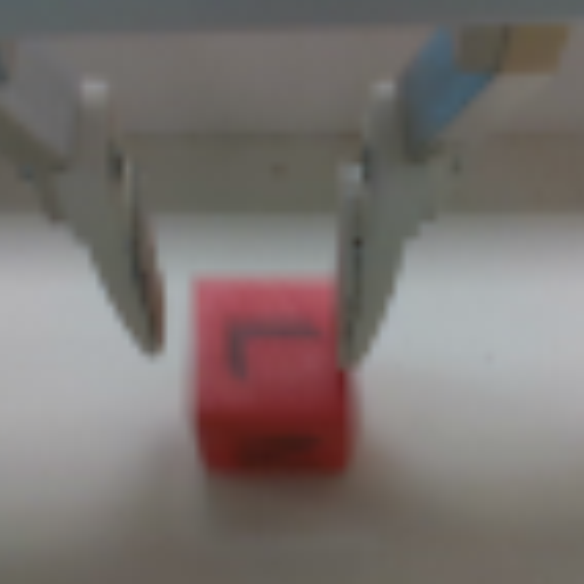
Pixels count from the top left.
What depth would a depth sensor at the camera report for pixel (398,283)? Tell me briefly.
The distance from the camera to pixel (398,283) is 24.2 centimetres.
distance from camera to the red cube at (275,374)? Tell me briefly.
Measured from the camera, the red cube at (275,374) is 18.5 centimetres away.
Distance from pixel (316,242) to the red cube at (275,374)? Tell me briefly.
From the red cube at (275,374) to pixel (316,242) it is 7.7 centimetres.
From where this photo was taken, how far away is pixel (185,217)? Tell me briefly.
From where the picture was taken, pixel (185,217) is about 26.4 centimetres away.
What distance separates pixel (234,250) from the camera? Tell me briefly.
The range from the camera to pixel (234,250) is 25.4 centimetres.
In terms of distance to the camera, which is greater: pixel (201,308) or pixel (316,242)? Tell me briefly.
Of pixel (201,308) and pixel (316,242), the more distant from the viewpoint is pixel (316,242).
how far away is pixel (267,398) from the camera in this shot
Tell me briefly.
Relative to the camera, pixel (267,398) sits at a depth of 18.3 centimetres.
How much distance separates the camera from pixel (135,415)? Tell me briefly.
The z-distance from the camera to pixel (135,415) is 21.8 centimetres.
